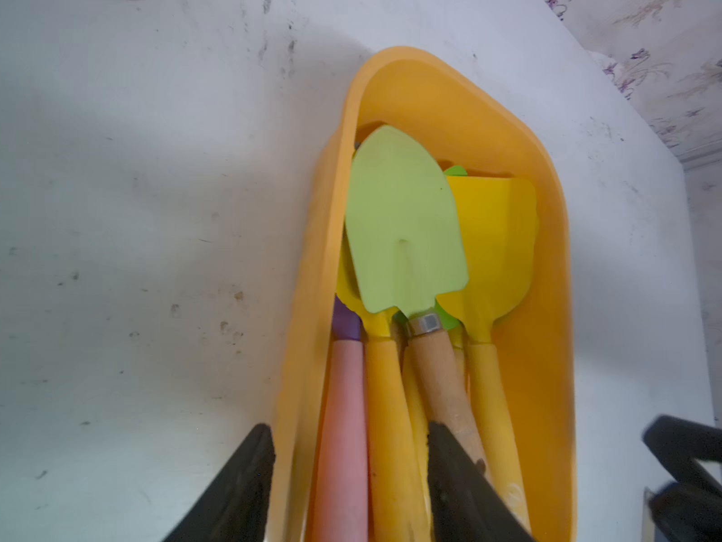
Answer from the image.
If you use the pink handle @ 340,516 as a reference, is the yellow shovel @ 496,204 on the left or the right in the photo?
a. right
b. left
Answer: a. right
i need to know: does the pink handle @ 340,516 go farther from the camera or closer to the camera when it's moved to the yellow shovel @ 496,204?
a. closer
b. farther
Answer: b. farther
The yellow shovel @ 496,204 remains still. In the picture, must the pink handle @ 340,516 travel down or up to get to it?
a. down
b. up
Answer: b. up
